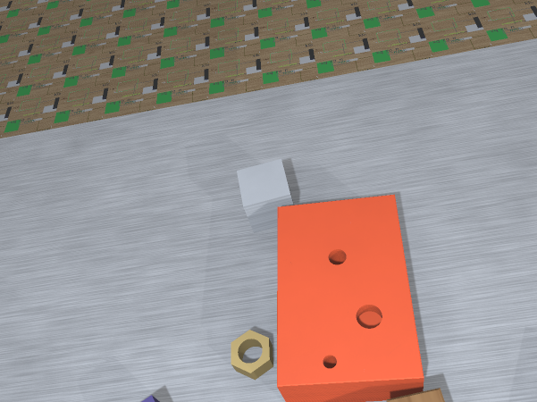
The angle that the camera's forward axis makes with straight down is 38°.
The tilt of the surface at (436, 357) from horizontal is 0°.
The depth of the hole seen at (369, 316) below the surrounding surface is 10 millimetres.
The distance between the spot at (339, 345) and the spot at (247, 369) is 67 millimetres.
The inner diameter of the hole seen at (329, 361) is 8 millimetres.
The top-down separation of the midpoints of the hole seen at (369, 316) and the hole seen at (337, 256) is 46 millimetres.
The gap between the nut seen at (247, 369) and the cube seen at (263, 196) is 86 millimetres.
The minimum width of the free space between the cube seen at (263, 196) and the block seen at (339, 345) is 10 millimetres.
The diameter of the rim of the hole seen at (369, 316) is 16 millimetres.
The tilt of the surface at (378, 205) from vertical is 90°.
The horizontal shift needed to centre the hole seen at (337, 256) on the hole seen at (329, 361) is 70 millimetres.
